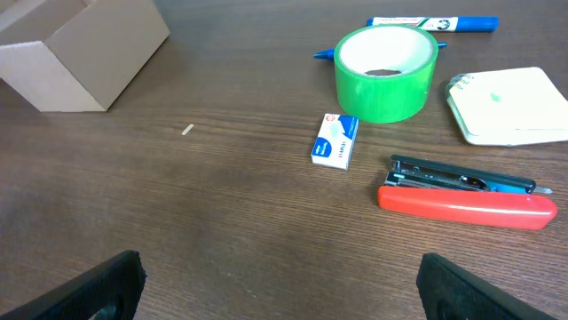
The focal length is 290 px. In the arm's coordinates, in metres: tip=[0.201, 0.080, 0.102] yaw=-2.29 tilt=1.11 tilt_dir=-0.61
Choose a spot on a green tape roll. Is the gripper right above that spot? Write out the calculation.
Green tape roll: at (383, 99)
Spot straight below the gripper: below the picture
Offset right in the picture ≈ 0.071 m
Offset up in the picture ≈ 0.167 m
Picture right, in the arm's axes = (cos(yaw), sin(yaw)) = (cos(-2.29), sin(-2.29)) = (-0.659, -0.752)
Picture up, in the arm's axes = (-sin(yaw), cos(yaw)) = (0.752, -0.659)
Move = offset right × picture right + offset up × picture up = 0.071 × (-0.659, -0.752) + 0.167 × (0.752, -0.659) = (0.079, -0.163) m
Target = tip + move = (0.201, 0.080) + (0.079, -0.163) = (0.280, -0.083) m
Length of the move = √(0.079² + (-0.163)²) = 0.181 m
Lined up (within 0.02 m)? 0.181 ≥ 0.02, so no
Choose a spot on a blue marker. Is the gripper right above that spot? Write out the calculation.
Blue marker: at (454, 23)
Spot straight below the gripper: below the picture
Offset right in the picture ≈ 0.176 m
Offset up in the picture ≈ 0.294 m
Picture right, in the arm's axes = (cos(yaw), sin(yaw)) = (cos(-2.29), sin(-2.29)) = (-0.659, -0.752)
Picture up, in the arm's axes = (-sin(yaw), cos(yaw)) = (0.752, -0.659)
Move = offset right × picture right + offset up × picture up = 0.176 × (-0.659, -0.752) + 0.294 × (0.752, -0.659) = (0.105, -0.326) m
Target = tip + move = (0.201, 0.080) + (0.105, -0.326) = (0.306, -0.246) m
Length of the move = √(0.105² + (-0.326)²) = 0.342 m
Lined up (within 0.02 m)? 0.342 ≥ 0.02, so no
